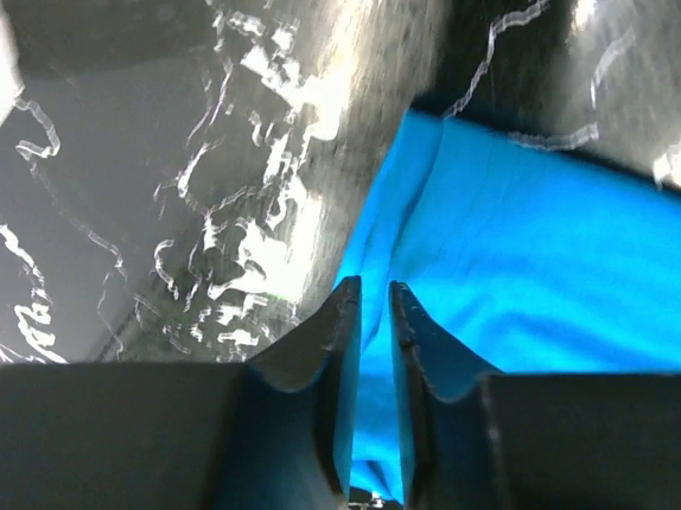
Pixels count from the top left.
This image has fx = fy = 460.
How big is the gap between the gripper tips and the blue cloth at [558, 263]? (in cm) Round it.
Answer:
6
